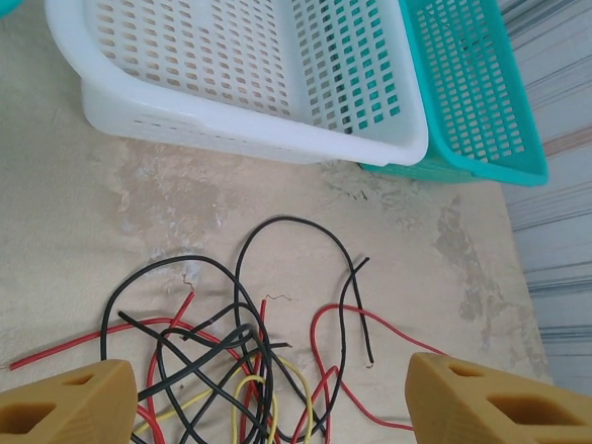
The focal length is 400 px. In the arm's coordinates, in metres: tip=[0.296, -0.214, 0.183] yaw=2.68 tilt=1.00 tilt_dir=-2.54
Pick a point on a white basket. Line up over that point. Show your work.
White basket: at (293, 75)
Spot straight below the gripper: (84, 375)
Gap right in the picture ≈ 0.140 m
Gap up in the picture ≈ 0.273 m
Picture right, in the arm's axes = (cos(yaw), sin(yaw)) = (cos(2.68), sin(2.68)) = (-0.895, 0.445)
Picture up, in the arm's axes = (-sin(yaw), cos(yaw)) = (-0.445, -0.895)
Move = gap right × picture right + gap up × picture up = 0.140 × (-0.895, 0.445) + 0.273 × (-0.445, -0.895) = (-0.247, -0.182) m
Goal = tip + move = (0.296, -0.214) + (-0.247, -0.182) = (0.049, -0.396) m
Length of the move = √((-0.247)² + (-0.182)²) = 0.307 m
Lined up before the move (within 0.02 m)? 0.307 ≥ 0.02, so no
